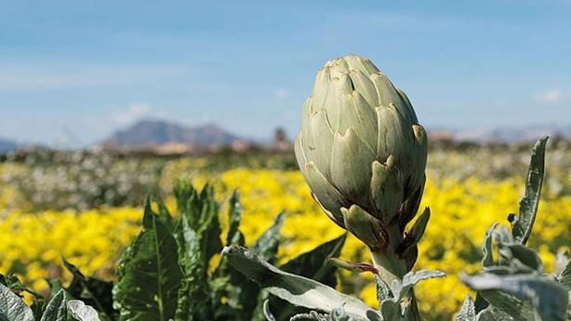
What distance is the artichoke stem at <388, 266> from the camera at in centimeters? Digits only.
60.3
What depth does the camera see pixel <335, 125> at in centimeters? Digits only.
57.0
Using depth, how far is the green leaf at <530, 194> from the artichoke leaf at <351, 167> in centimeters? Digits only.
10.5
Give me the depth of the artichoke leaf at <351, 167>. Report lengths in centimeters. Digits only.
56.8
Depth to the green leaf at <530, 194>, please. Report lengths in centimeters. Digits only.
59.0
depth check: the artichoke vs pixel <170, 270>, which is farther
pixel <170, 270>
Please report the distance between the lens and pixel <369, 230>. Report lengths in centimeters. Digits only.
58.9
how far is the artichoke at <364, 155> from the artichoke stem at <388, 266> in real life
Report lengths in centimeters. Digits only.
7.4
